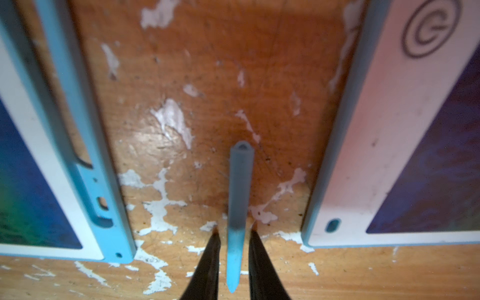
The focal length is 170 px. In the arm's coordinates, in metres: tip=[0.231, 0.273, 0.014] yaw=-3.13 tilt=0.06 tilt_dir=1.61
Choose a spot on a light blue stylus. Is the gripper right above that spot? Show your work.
Light blue stylus: pixel (242, 152)
Spot straight below the gripper: (236, 243)
Error right in the image ≈ 0.001 m
Error up in the image ≈ 0.060 m
Image right, in the arm's axes = (cos(yaw), sin(yaw)) = (cos(-3.13), sin(-3.13)) = (-1.000, -0.012)
Image up, in the arm's axes = (-sin(yaw), cos(yaw)) = (0.012, -1.000)
Move = error right · image right + error up · image up = 0.001 · (-1.000, -0.012) + 0.060 · (0.012, -1.000) = (0.000, -0.060) m
New position = tip + move = (0.231, 0.273) + (0.000, -0.060) = (0.231, 0.213) m
Distance to move = √(0.000² + (-0.060)²) = 0.060 m
Lined up (within 0.02 m)? 0.060 ≥ 0.02, so no
